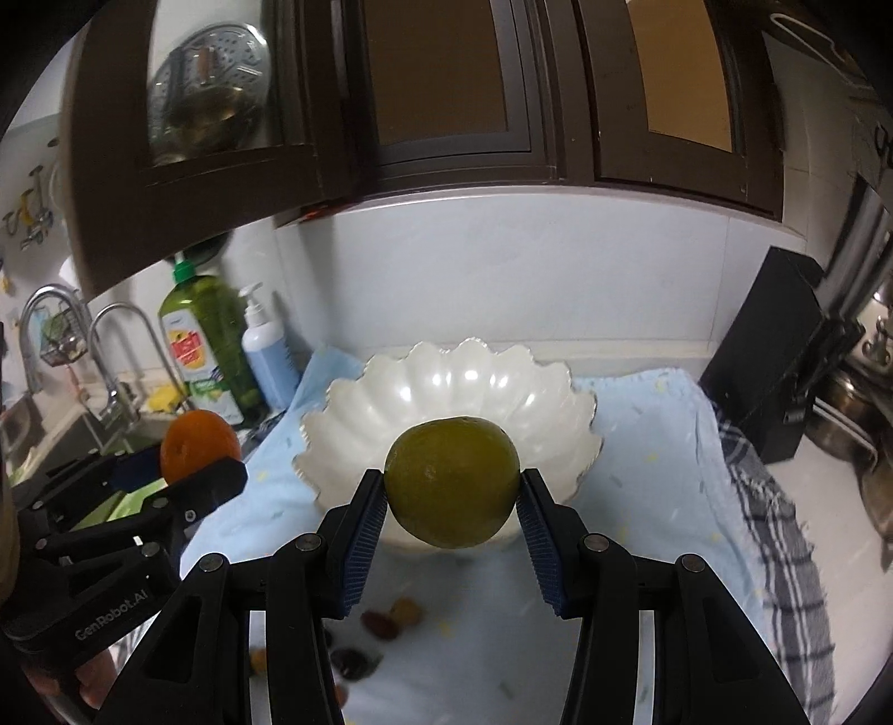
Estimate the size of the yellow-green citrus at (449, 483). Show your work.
Real size ≈ 4.5 cm
Opposite edges: (386, 492), (520, 475)
Size in pixels = √((520 - 386)² + (492 - 475)²) = 135 px
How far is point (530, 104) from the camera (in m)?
0.369
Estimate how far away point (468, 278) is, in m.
0.395
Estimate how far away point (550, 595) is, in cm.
7.1
